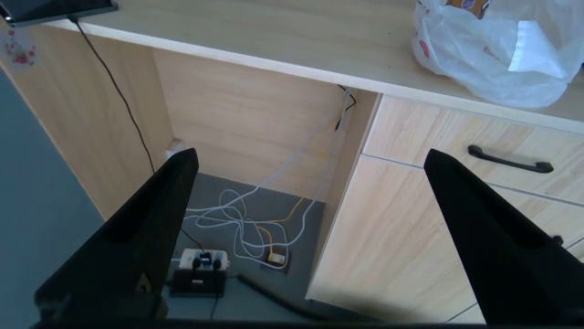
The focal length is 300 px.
Who is nearer to the camera, the bag near column 497, row 46 or the point at column 520, row 153? Answer: The bag near column 497, row 46
Check whether the distance from the camera to the point at column 282, row 218 exceeds 80 inches. Answer: No
Am I right that the point at column 79, row 79 is closer to the camera than the point at column 259, row 184, or not? Answer: Yes
Determine whether the point at column 234, row 146 is positioned at a distance of less than 30 inches from the camera. Answer: No
how about the point at column 507, row 270, is it farther than 1.7 inches from the camera Answer: Yes
